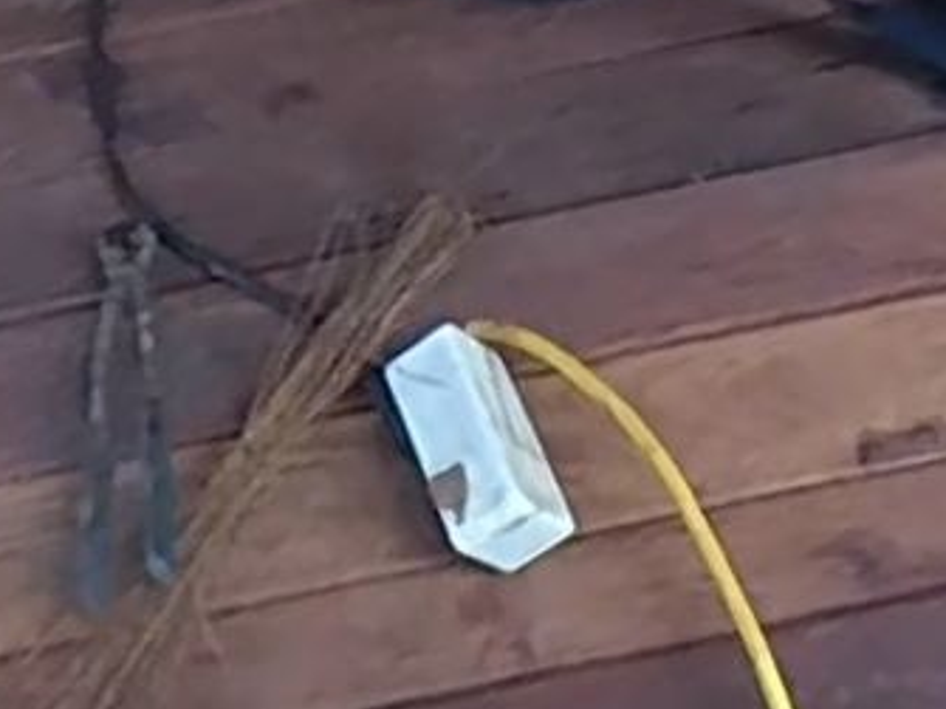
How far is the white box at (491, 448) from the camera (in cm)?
78.0
